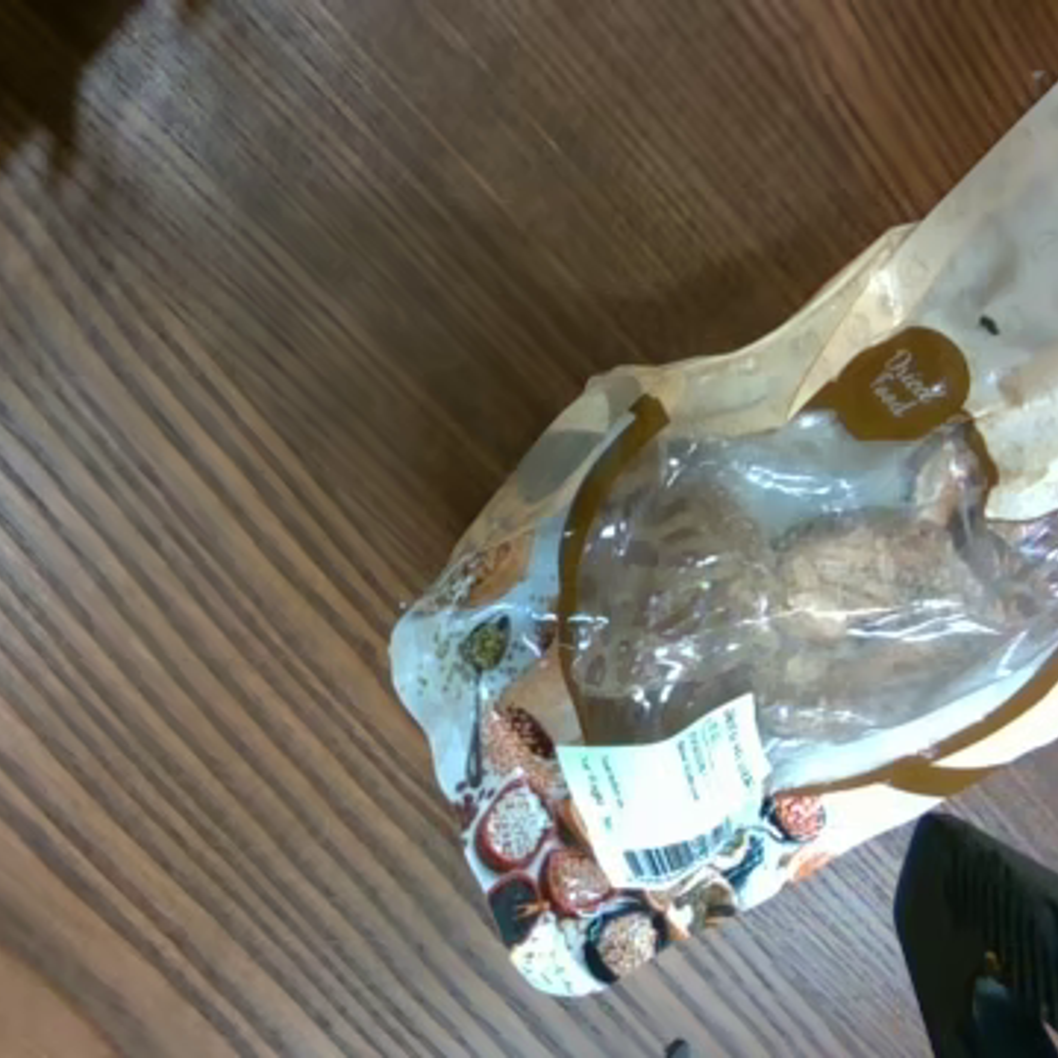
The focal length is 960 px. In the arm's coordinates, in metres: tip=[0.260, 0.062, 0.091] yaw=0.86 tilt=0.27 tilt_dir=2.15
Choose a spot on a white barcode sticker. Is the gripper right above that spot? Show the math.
White barcode sticker: at (668, 794)
Spot straight below the gripper: (392, 650)
Offset right in the image ≈ 0.054 m
Offset up in the image ≈ -0.033 m
Image right, in the arm's axes = (cos(yaw), sin(yaw)) = (cos(0.86), sin(0.86)) = (0.652, 0.758)
Image up, in the arm's axes = (-sin(yaw), cos(yaw)) = (-0.758, 0.652)
Move = offset right * image right + offset up * image up = 0.054 * (0.652, 0.758) + (-0.033) * (-0.758, 0.652) = (0.060, 0.019) m
Target = tip + move = (0.260, 0.062) + (0.060, 0.019) = (0.320, 0.081) m
Distance to move = sqrt(0.060^2 + 0.019^2) = 0.063 m
Lined up (within 0.02 m)? 0.063 >= 0.02, so no
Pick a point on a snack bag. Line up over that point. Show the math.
Snack bag: at (865, 542)
Spot straight below the gripper: (392, 650)
Offset right in the image ≈ 0.082 m
Offset up in the image ≈ 0.018 m
Image right, in the arm's axes = (cos(yaw), sin(yaw)) = (cos(0.86), sin(0.86)) = (0.652, 0.758)
Image up, in the arm's axes = (-sin(yaw), cos(yaw)) = (-0.758, 0.652)
Move = offset right * image right + offset up * image up = 0.082 * (0.652, 0.758) + 0.018 * (-0.758, 0.652) = (0.040, 0.074) m
Target = tip + move = (0.260, 0.062) + (0.040, 0.074) = (0.300, 0.136) m
Distance to move = sqrt(0.040^2 + 0.074^2) = 0.084 m
Lined up to begin with (within 0.02 m)? 0.084 >= 0.02, so no
